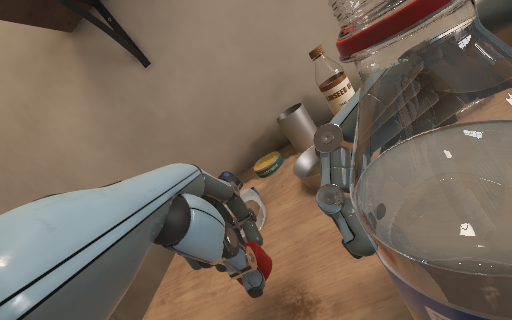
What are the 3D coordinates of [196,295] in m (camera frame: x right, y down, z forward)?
(-0.105, 0.239, 0.358)

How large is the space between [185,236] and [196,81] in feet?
1.97

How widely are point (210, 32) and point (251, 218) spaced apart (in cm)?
55.5

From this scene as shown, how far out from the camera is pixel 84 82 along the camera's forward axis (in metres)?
0.63

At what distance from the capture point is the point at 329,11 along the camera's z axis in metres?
0.52

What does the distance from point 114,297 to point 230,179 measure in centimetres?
54.9

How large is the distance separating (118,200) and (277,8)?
0.62 metres

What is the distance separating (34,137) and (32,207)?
98.8 cm

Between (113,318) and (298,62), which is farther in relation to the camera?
(113,318)

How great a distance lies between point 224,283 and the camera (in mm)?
340

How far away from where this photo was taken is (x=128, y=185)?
0.08 m

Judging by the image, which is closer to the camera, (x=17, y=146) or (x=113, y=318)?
(x=17, y=146)

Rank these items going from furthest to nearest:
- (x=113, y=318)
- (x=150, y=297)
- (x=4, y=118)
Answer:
(x=113, y=318) > (x=150, y=297) > (x=4, y=118)

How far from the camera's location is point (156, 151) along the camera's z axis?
71.6 centimetres

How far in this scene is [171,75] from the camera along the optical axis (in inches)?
24.00

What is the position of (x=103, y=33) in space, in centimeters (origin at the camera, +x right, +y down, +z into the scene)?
(-43.1, -35.7, 57.4)

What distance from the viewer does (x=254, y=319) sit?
0.26 m

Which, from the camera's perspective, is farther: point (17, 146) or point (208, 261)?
point (17, 146)

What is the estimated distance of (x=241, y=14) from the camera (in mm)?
538

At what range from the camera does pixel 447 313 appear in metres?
0.07

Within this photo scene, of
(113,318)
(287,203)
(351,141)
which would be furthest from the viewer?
(113,318)

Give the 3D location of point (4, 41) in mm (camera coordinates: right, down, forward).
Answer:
(-739, -348, 596)
